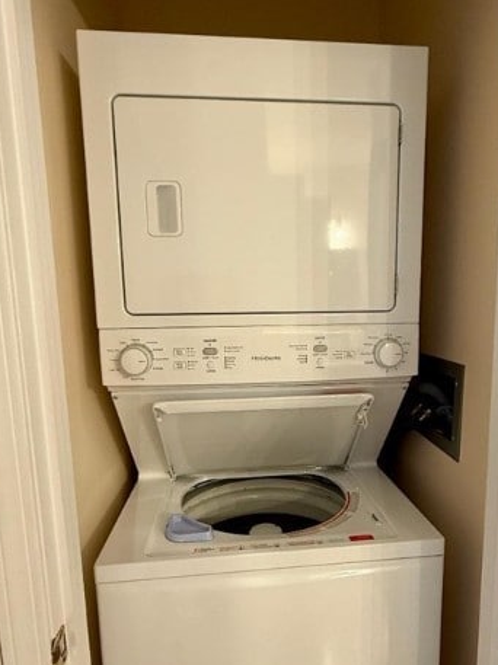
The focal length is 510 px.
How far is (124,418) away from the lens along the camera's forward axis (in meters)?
1.41

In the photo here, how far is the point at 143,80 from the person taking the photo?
1.25m

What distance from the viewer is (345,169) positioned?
1.30 m

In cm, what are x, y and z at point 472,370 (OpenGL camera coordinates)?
(57, -10, -127)

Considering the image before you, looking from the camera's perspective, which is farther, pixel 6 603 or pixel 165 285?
pixel 165 285

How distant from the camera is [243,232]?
1.29 meters

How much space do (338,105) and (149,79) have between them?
0.45m

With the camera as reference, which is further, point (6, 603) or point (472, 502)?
point (472, 502)

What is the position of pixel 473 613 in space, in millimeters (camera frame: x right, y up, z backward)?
(574, -716, -1212)

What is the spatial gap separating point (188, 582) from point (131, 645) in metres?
0.19

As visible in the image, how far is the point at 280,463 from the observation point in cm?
159

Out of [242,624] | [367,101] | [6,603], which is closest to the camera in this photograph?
[6,603]

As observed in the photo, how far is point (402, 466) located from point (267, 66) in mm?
1297

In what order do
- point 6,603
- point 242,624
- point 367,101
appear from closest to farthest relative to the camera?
point 6,603 → point 242,624 → point 367,101

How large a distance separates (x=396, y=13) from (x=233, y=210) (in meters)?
1.25

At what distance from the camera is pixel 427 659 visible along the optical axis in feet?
3.75

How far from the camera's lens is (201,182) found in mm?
1281

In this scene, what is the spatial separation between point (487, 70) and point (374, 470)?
1130mm

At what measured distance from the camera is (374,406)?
1.45 metres

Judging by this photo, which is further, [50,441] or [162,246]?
[162,246]

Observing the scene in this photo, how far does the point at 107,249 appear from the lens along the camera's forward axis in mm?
1286

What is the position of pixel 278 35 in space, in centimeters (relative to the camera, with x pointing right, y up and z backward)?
(13, 122, -221)

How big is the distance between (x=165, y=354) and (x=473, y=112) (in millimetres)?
989
